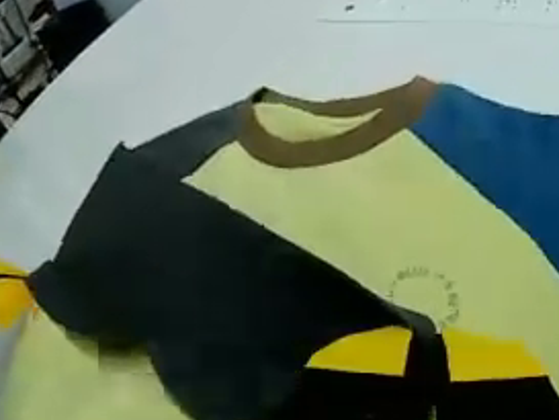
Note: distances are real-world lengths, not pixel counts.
For the log: distance between the spot at 240,160 and the spot at 173,82?
around 0.175 m
For the log: distance between the spot at 398,121 and the spot at 101,58?
around 0.488 m
For the log: distance between the spot at 259,173 and the spot at 525,175?
around 0.152 m
Which sits in front relative to the camera, the spot at 240,160 or the spot at 398,121?
the spot at 398,121
